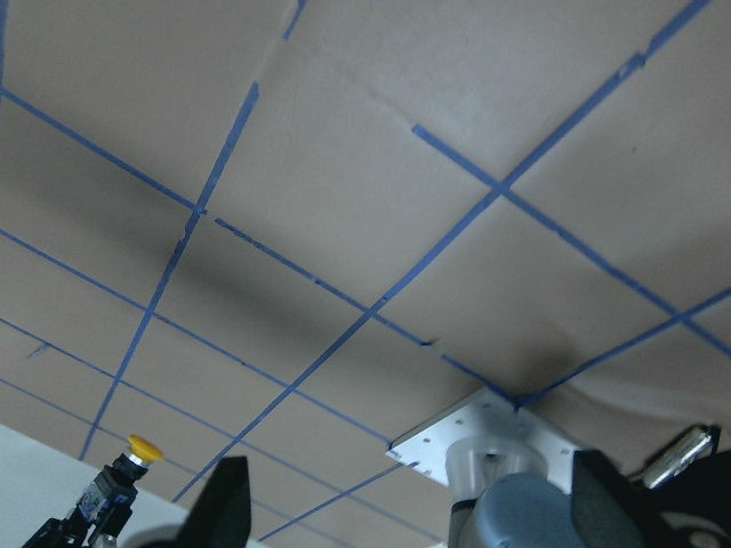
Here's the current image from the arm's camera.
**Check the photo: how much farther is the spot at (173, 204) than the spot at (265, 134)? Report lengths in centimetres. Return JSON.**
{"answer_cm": 9.4}

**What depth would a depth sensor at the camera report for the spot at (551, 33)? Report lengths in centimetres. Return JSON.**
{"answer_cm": 40.7}

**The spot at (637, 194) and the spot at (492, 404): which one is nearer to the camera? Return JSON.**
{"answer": "spot at (637, 194)"}

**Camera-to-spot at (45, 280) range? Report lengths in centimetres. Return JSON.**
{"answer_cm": 78.0}

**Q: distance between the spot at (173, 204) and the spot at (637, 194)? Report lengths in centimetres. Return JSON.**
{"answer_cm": 49.1}

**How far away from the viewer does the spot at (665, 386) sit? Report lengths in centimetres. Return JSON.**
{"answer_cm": 63.6}

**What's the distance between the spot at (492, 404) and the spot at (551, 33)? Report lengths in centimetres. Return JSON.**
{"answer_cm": 48.0}

